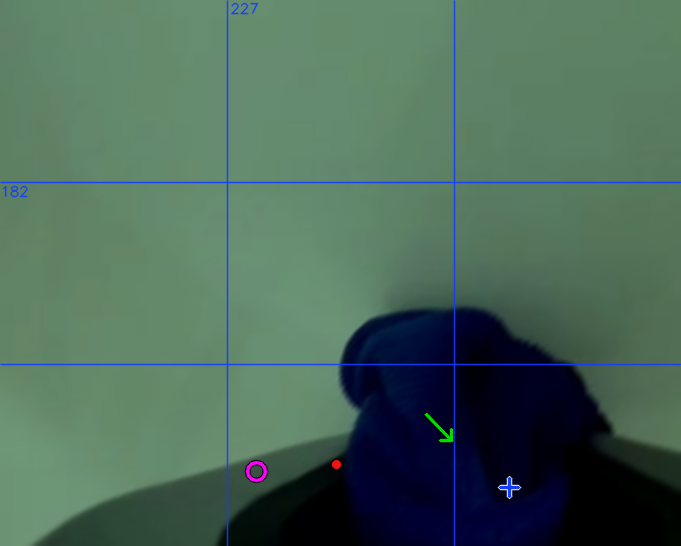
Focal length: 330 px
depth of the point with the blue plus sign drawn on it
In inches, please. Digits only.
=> 1.9
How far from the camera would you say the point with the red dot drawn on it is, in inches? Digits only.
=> 2.3
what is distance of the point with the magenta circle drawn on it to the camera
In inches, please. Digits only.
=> 2.4
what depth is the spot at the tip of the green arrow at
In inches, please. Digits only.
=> 1.9
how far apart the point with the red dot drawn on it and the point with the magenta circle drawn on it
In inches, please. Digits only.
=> 0.6
